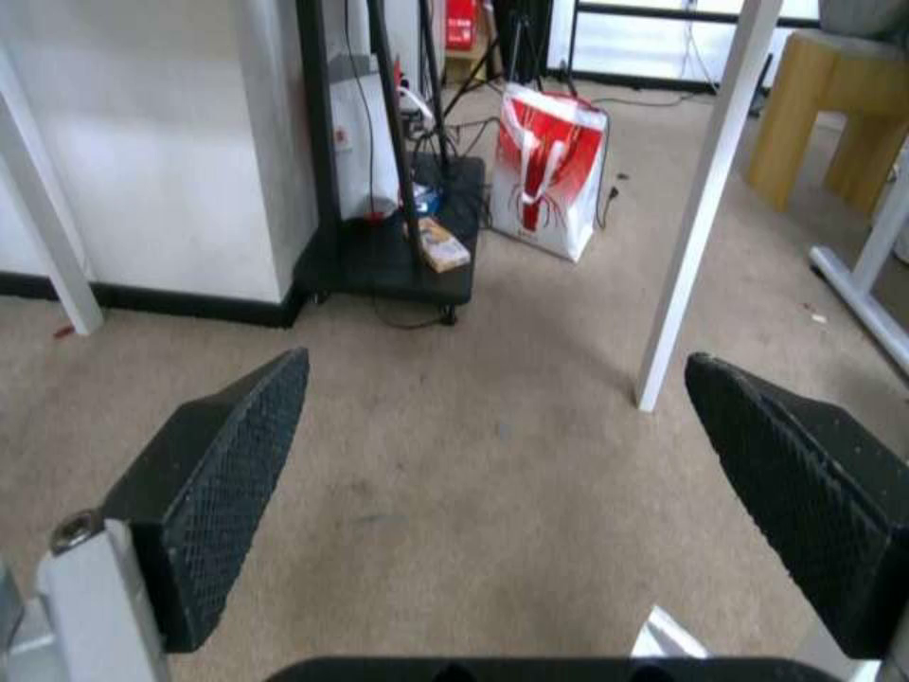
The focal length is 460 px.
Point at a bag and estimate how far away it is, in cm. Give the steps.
Location: (550, 152)
Edges: (494, 165), (599, 180)
Size in pixels = sqrt((599 - 494)**2 + (180 - 165)**2) = 106 px
True size ~ 29.5 cm
Depth = focal length * true size / size in pixels = 460 * 29.5 / 106 = 128.0 cm
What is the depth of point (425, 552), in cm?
71.4
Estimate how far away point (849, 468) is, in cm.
7.6
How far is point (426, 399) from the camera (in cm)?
93.6
